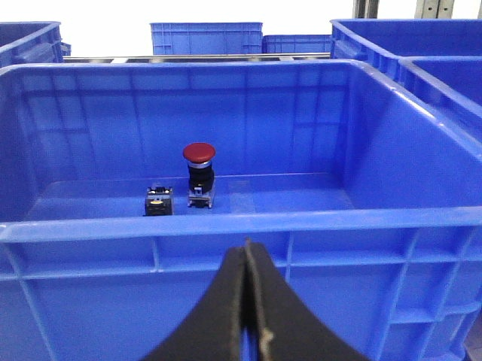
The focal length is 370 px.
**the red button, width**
0.037 m

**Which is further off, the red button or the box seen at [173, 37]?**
the box

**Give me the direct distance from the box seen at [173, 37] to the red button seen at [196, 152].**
1.132 m

